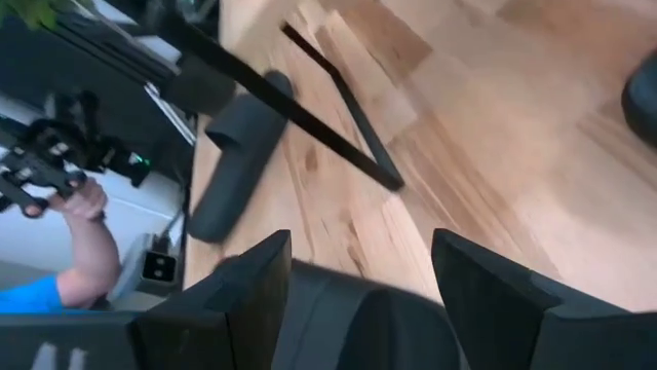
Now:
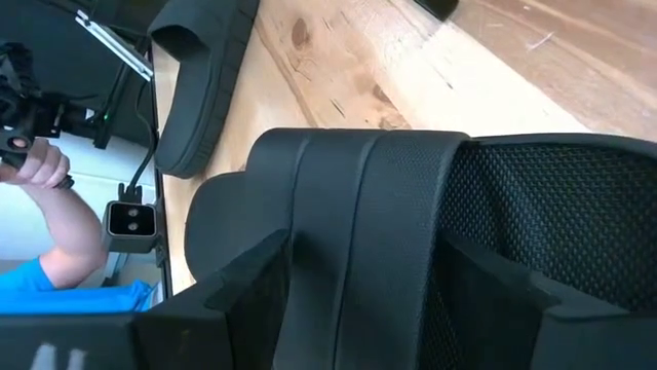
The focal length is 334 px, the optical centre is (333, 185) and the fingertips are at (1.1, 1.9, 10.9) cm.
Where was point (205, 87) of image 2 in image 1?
[237, 179]
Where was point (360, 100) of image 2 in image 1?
[339, 226]
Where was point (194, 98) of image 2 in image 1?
[228, 183]
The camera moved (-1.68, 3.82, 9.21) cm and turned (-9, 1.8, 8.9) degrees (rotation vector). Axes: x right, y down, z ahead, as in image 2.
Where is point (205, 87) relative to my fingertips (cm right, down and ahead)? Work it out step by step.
Same point in image 1: (237, 179)
Lens distortion: small
Corrected for the turn = (237, 179) rotated by (9, -1.8, -8.9) degrees = (220, 142)
Disparity in y = 142 − 87 = 55 px
Pixels from centre = 142 − 185 = -43 px
Depth = (focal length × move down − pixels from centre × move ahead) / disparity = (334 × 3.82 − (-43) × 9.21) / 55 = (1275.88 − (-396.03)) / 55 = 1671.91 / 55 = 30.4 cm
Right of the camera = (x − centre x) × depth / focal length = (205 − 333) × 30.4 / 334 = -11.7 cm
Down from the camera = (y − centre y) × depth / focal length = (87 − 185) × 30.4 / 334 = -8.9 cm
Offset = (right, down, depth) − fingertips = (-11.7, -8.9, 30.4) − (1.1, 1.9, 10.9) = (-12.8, -10.8, 19.5) cm
Would closing now pinch that exact spot? no
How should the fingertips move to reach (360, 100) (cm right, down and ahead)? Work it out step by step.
Same point in image 1: (339, 226)
Lens distortion: small
Corrected for the turn = (339, 226) rotated by (9, -1.8, -8.9) degrees = (331, 173)
Disparity in y = 173 − 100 = 73 px
Pixels from centre = 173 − 185 = -12 px
Depth = (focal length × move down − pixels from centre × move ahead) / disparity = (334 × 3.82 − (-12) × 9.21) / 73 = (1275.88 − (-110.52)) / 73 = 1386.4 / 73 = 19.0 cm
Right of the camera = (x − centre x) × depth / focal length = (360 − 333) × 19.0 / 334 = 1.5 cm
Down from the camera = (y − centre y) × depth / focal length = (100 − 185) × 19.0 / 334 = -4.8 cm
Offset = (right, down, depth) − fingertips = (1.5, -4.8, 19.0) − (1.1, 1.9, 10.9) = (0.4, -6.7, 8.1) cm
Would closing now pinch that exact spot? no
